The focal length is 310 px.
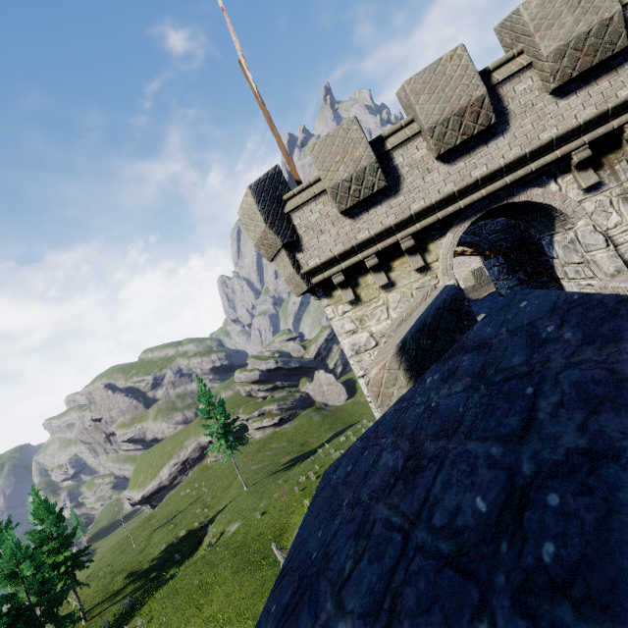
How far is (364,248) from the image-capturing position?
8.30 m

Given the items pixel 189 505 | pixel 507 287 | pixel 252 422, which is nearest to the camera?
pixel 507 287

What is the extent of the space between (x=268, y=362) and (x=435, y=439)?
71994 millimetres

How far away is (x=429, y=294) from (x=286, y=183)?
5.41 metres

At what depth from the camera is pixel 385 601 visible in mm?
543

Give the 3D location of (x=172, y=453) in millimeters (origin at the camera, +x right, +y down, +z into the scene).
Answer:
(-29154, 28750, 64562)

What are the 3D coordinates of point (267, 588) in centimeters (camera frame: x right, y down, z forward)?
(-285, 1676, 1919)

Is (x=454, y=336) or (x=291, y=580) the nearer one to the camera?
(x=291, y=580)

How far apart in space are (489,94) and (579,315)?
8.23 metres

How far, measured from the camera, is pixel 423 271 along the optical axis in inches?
326

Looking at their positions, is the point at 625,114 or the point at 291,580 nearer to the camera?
the point at 291,580

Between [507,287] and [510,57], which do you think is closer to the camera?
[510,57]

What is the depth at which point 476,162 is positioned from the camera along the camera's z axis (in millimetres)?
7289

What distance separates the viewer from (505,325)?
1.07 meters

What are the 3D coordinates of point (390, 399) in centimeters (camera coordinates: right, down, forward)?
(77, 87, 319)

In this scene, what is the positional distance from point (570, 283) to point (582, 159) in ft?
11.1

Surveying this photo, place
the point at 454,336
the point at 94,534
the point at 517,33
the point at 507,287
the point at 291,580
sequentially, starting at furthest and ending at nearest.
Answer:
the point at 94,534, the point at 507,287, the point at 517,33, the point at 454,336, the point at 291,580

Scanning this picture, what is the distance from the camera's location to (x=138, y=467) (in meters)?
67.6

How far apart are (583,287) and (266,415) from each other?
6228 centimetres

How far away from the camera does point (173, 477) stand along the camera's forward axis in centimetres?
6225

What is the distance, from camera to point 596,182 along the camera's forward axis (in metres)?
6.93

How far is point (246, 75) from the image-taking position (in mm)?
9648

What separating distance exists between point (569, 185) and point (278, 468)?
4502 centimetres
